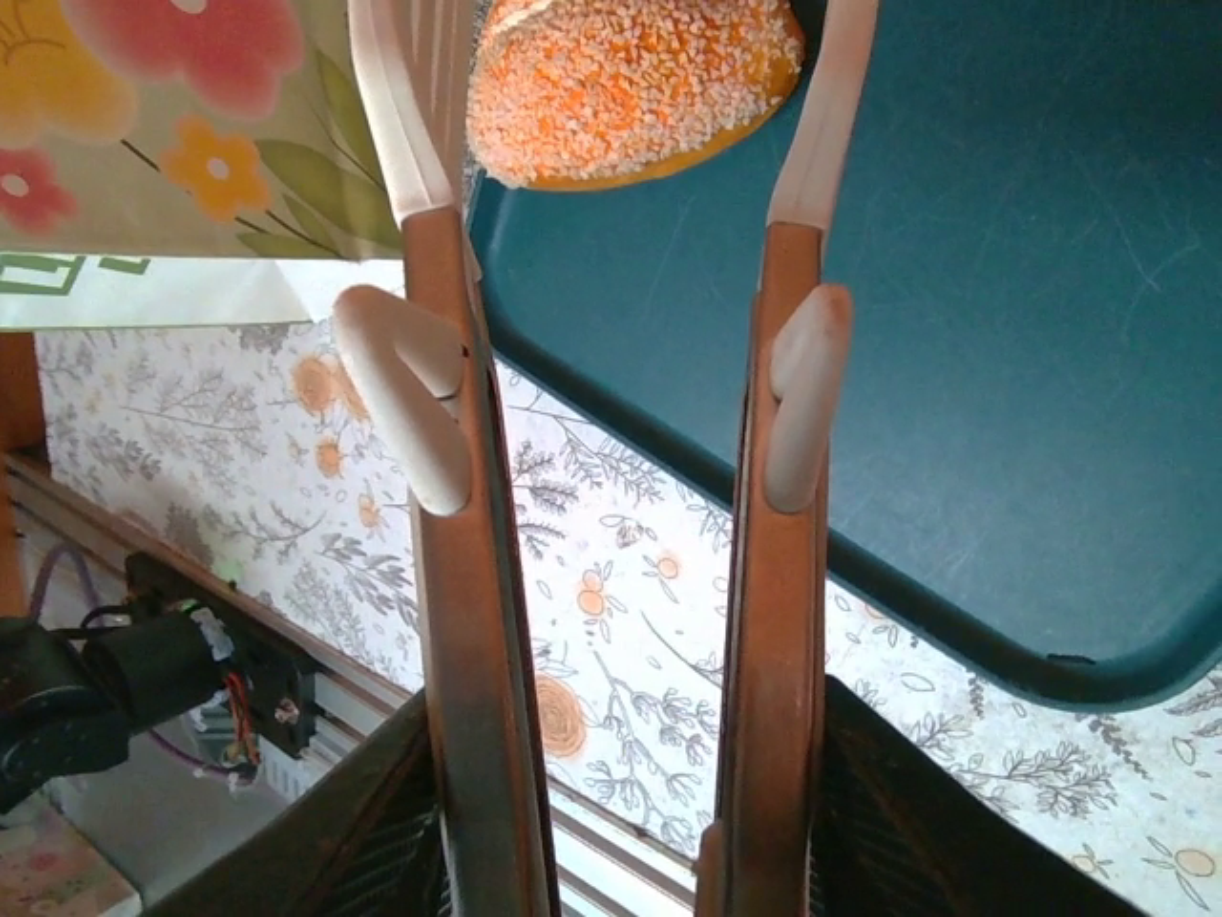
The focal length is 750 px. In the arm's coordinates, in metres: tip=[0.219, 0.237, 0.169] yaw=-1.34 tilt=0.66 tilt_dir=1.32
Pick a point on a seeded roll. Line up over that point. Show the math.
Seeded roll: at (631, 86)
Spot straight below the gripper: (629, 714)
Gap right in the image: about -0.063 m
Gap up in the image: about 0.110 m
Image right, in the arm's axes = (cos(yaw), sin(yaw)) = (cos(-1.34), sin(-1.34)) = (0.229, -0.973)
Image up, in the arm's axes = (-sin(yaw), cos(yaw)) = (0.973, 0.229)
Move = gap right * image right + gap up * image up = -0.063 * (0.229, -0.973) + 0.110 * (0.973, 0.229) = (0.093, 0.086) m
Target = tip + move = (0.219, 0.237) + (0.093, 0.086) = (0.312, 0.323) m
Length of the move = sqrt(0.093^2 + 0.086^2) = 0.127 m
Lined up to begin with (within 0.02 m)? 0.127 >= 0.02, so no
